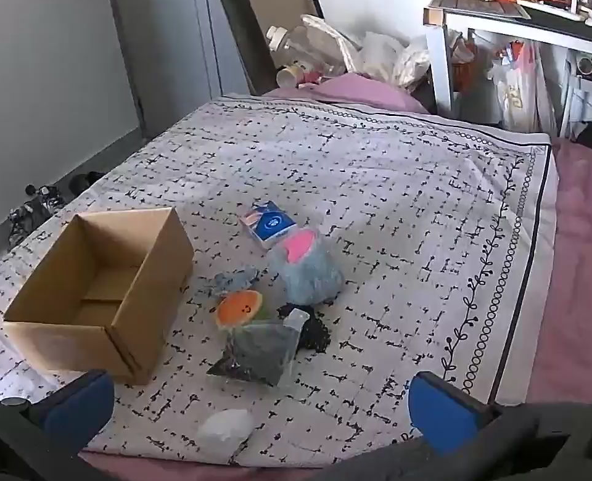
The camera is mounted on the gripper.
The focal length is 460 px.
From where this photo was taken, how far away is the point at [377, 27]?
131.1 centimeters

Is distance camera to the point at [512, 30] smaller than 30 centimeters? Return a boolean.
false

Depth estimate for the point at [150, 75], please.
186.2 centimeters

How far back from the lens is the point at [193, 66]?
173.2 centimeters

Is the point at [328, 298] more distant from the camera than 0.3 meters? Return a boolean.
true

